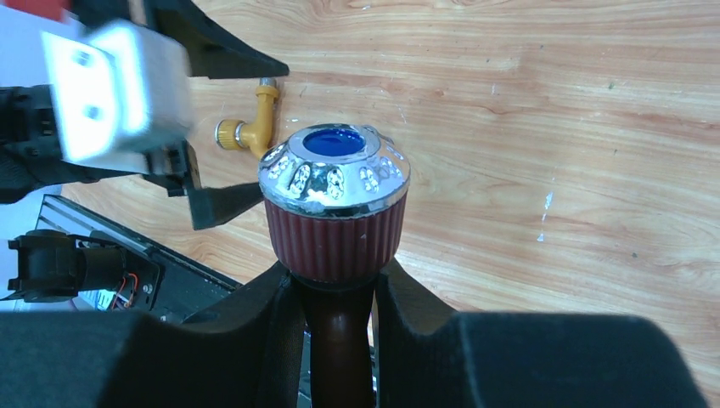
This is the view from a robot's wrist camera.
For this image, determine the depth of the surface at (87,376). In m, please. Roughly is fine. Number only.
0.03
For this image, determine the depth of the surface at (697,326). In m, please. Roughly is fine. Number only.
0.25
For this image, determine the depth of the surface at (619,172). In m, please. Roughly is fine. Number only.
0.29
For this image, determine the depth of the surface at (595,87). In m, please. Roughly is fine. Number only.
0.30
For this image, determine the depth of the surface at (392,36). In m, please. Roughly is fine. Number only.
0.39
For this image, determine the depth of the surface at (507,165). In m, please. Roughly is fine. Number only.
0.33
